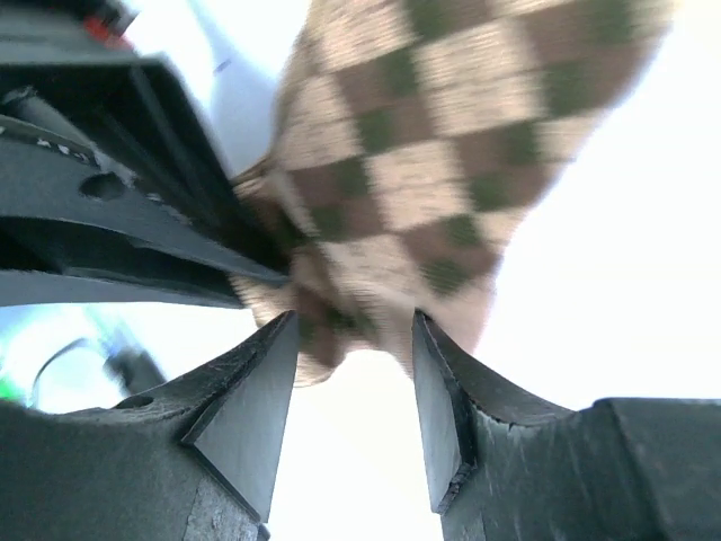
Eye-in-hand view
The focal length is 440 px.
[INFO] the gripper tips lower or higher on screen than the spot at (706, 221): lower
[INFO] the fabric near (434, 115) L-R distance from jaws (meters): 0.022 right
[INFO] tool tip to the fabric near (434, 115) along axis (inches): 0.9
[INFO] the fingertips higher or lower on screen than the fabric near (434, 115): lower
